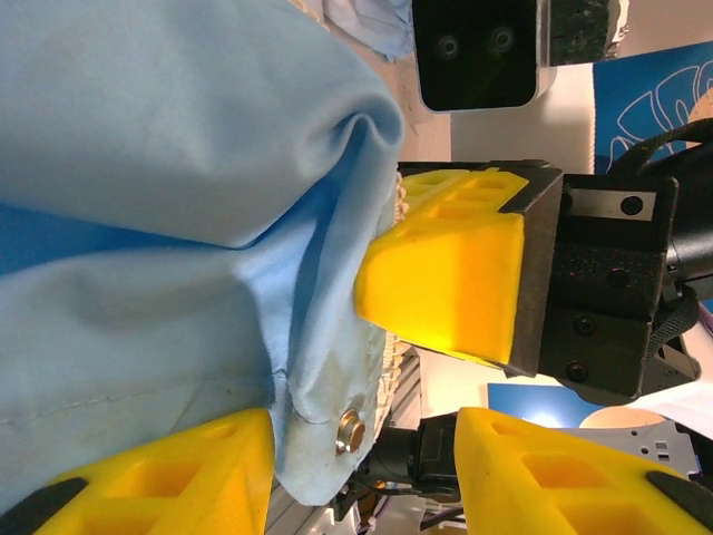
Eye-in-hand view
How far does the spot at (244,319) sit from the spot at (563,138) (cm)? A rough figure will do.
Approximately 13 cm.
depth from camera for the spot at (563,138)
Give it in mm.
Approximately 157 mm.
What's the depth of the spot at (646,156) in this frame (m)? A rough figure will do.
Approximately 0.21 m.
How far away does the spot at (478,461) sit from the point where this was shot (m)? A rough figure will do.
Approximately 0.08 m.
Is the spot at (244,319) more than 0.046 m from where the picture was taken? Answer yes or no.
Yes.
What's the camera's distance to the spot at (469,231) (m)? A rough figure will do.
Approximately 0.09 m.
